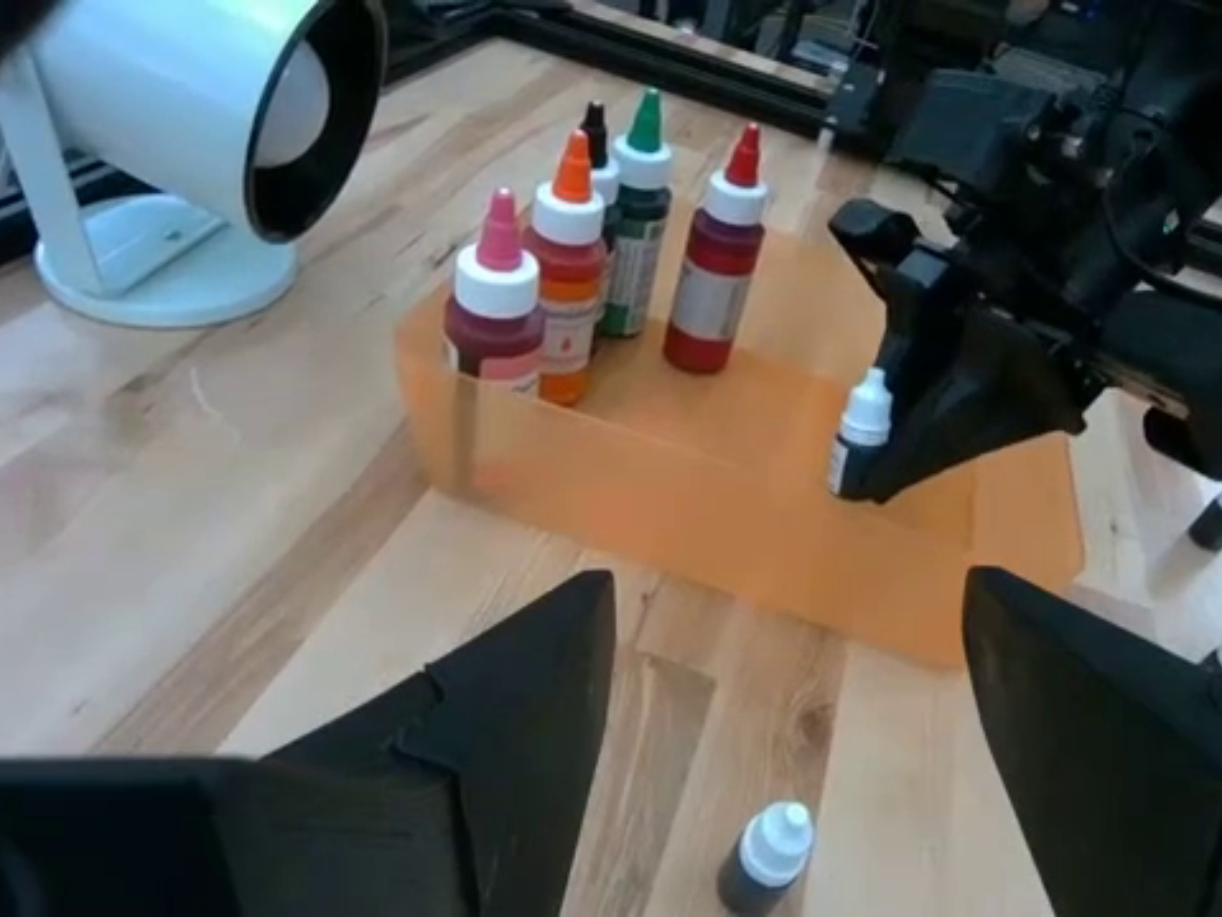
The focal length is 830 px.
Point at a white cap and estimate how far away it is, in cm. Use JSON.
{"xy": [775, 844], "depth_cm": 21.3}
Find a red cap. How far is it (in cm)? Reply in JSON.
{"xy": [497, 240], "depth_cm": 26.5}
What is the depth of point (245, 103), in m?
0.283
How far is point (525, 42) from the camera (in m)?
0.736
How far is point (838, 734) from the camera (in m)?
0.285
